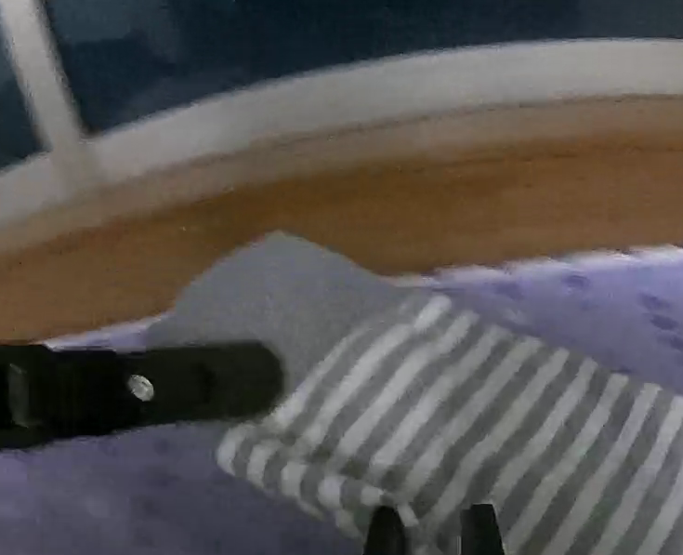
Is the surface at x=284, y=4 nearer to the camera than the surface at x=299, y=313, or the other way round? Answer: surface at x=299, y=313
Identify whichever of the surface at x=31, y=537 and the surface at x=663, y=41 lies farther from the camera. Answer: surface at x=663, y=41
From this vantage point, how far off is the surface at x=124, y=248 (metres)? Leave out the unit. Answer: 0.393
what depth is the surface at x=586, y=6 at
I need it in metres. Leave out the unit. Answer: 0.357
depth of the surface at x=143, y=260
I need it in metres. Leave out the unit. Answer: 0.396
How far apart, point to point, are the surface at x=143, y=260 and the surface at x=124, y=248 (metres)? Leave out the unit. Answer: 0.018
What is the direct line distance between the surface at x=299, y=313 and the surface at x=31, y=537 (metres)? Leave out the unit. Answer: 0.240
Please estimate how far the surface at x=586, y=6 lies from the surface at x=284, y=4. I need it in metres. Leave out the unit. Answer: 0.219
